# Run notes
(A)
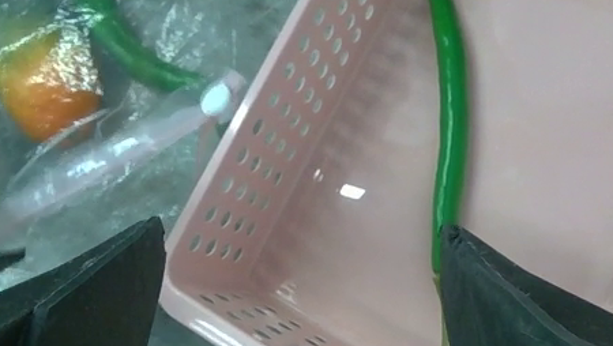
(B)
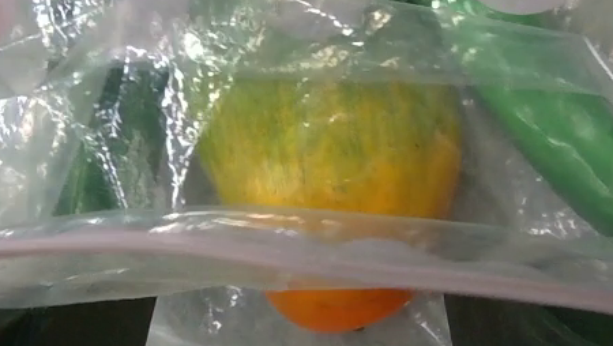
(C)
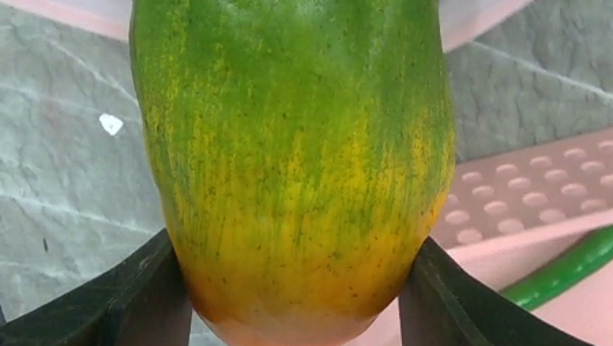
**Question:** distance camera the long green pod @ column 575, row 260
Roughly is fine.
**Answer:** 28 centimeters

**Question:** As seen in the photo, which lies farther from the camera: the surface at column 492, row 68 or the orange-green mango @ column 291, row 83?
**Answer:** The surface at column 492, row 68

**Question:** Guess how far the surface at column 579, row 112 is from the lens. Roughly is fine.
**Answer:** 26 centimeters

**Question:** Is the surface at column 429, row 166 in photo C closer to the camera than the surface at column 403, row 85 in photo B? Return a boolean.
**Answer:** True

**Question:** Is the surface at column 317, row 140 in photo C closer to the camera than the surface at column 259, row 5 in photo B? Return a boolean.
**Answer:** True

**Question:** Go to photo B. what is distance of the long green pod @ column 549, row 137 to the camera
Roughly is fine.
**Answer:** 15 centimeters

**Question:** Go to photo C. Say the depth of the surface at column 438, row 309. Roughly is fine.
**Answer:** 10 centimeters

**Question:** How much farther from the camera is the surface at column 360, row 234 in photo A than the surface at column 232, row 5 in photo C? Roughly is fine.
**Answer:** 23 centimeters

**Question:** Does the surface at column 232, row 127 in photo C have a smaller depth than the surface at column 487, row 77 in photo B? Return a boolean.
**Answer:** True

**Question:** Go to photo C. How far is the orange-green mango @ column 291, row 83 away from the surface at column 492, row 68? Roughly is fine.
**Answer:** 19 centimeters

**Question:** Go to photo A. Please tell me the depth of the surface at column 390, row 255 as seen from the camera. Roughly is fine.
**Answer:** 31 centimeters

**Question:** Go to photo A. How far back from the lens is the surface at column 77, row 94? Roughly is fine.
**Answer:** 33 centimeters

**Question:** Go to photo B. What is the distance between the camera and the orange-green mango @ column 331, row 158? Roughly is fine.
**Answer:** 13 centimeters

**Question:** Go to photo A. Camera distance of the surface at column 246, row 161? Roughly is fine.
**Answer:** 28 centimeters

